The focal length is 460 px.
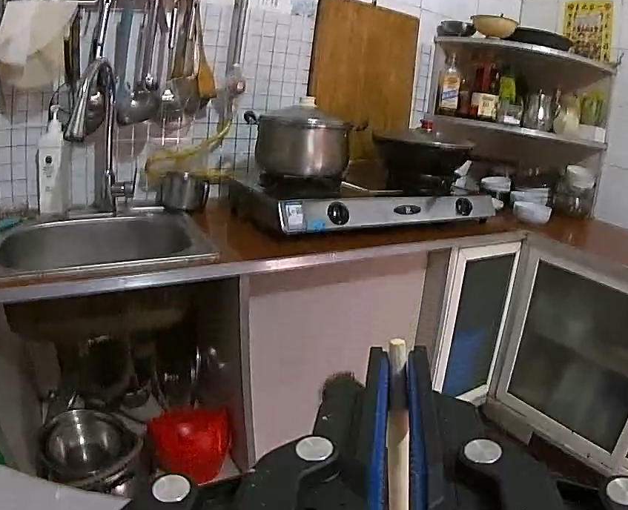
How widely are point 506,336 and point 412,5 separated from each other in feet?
4.170

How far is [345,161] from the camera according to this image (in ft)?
3.781

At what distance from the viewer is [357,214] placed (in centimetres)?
107.0

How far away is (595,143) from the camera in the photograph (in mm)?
1498

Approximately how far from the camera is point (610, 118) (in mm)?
1503

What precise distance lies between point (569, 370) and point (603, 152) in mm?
929

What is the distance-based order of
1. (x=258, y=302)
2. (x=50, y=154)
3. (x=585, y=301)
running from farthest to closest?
(x=585, y=301), (x=50, y=154), (x=258, y=302)

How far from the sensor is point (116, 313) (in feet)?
2.839

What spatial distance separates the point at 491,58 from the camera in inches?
62.54

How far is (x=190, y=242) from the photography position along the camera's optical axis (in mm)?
968

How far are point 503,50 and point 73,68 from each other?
146.0cm

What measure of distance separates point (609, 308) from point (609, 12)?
1.273 meters

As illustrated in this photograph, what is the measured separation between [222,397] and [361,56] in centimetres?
117.4

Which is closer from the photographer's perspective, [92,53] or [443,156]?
[92,53]

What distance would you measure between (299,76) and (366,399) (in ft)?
4.788

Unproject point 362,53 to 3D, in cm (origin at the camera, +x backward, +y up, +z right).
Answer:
(-148.0, 69.8, 15.1)

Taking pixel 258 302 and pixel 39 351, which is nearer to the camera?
pixel 258 302

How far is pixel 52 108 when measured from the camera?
3.487ft

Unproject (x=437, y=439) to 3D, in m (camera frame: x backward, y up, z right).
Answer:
(-0.081, -0.036, 0.023)

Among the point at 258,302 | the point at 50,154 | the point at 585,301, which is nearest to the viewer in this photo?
the point at 258,302

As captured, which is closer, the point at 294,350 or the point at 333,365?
the point at 294,350

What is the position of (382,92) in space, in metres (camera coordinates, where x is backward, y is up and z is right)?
(-1.565, 0.586, 0.232)

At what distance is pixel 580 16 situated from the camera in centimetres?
153.6
